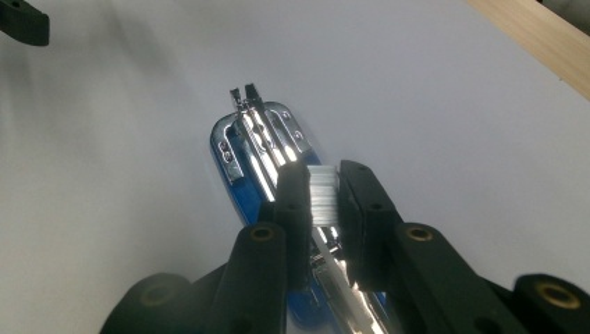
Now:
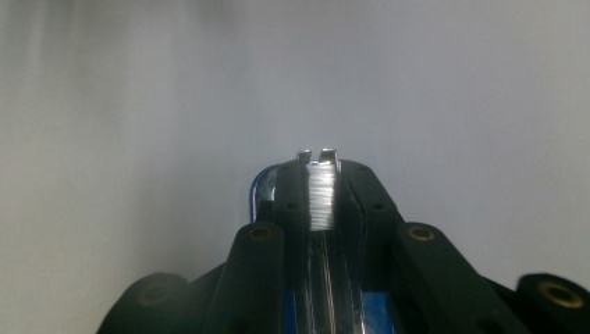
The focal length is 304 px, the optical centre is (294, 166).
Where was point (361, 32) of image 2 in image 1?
[255, 35]
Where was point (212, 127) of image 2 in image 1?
[169, 117]
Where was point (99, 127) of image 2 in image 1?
[81, 142]
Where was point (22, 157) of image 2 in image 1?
[23, 180]
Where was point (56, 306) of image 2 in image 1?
[84, 266]
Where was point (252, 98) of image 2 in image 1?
[192, 92]
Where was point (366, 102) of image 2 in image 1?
[272, 72]
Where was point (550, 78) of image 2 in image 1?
[383, 28]
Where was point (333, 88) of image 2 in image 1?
[247, 71]
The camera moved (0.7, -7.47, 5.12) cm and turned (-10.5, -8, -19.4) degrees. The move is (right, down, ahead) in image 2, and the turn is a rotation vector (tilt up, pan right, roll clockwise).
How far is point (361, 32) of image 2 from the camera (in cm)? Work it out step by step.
In image 1: (255, 35)
Lens distortion: small
Without the rotation = (255, 35) rotated by (10.5, 8, 19.4) degrees = (356, -36)
Shift in y = -36 - 32 = -68 px
Pixels from centre = -36 - 166 = -202 px
Depth = (focal length * move down - pixels from centre * move ahead) / shift = (304 * (-7.47) - (-202) * 5.12) / (-68) = (-2270.88 - (-1034.24)) / (-68) = -1236.64 / (-68) = 18.2 cm
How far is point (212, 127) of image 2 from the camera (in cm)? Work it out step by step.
In image 1: (169, 117)
Lens distortion: small
Without the rotation = (169, 117) rotated by (10.5, 8, 19.4) degrees = (243, 29)
Shift in y = 29 - 127 = -98 px
Pixels from centre = 29 - 166 = -137 px
Depth = (focal length * move down - pixels from centre * move ahead) / shift = (304 * (-7.47) - (-137) * 5.12) / (-98) = (-2270.88 - (-701.44)) / (-98) = -1569.44 / (-98) = 16.0 cm
